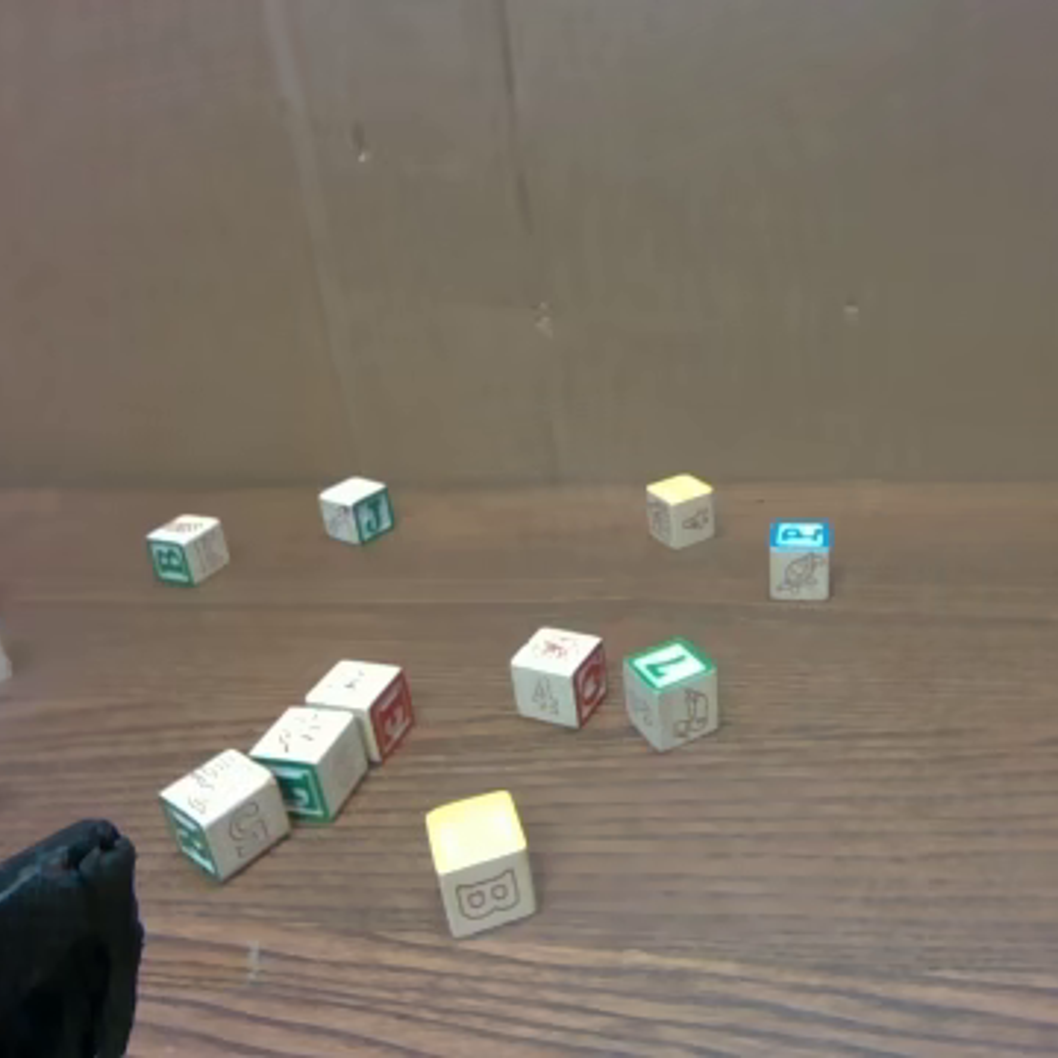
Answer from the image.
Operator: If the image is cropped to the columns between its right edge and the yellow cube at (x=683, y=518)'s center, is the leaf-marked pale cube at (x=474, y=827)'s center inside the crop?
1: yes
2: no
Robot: 2: no
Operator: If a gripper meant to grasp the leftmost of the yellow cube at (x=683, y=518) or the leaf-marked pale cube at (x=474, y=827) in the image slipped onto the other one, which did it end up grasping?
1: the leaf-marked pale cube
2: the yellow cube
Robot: 2: the yellow cube
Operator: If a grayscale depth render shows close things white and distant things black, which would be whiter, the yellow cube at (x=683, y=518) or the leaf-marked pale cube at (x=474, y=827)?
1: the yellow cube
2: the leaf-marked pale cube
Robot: 2: the leaf-marked pale cube
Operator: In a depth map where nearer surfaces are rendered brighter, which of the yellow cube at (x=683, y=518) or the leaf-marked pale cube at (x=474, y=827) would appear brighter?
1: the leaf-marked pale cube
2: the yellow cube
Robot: 1: the leaf-marked pale cube
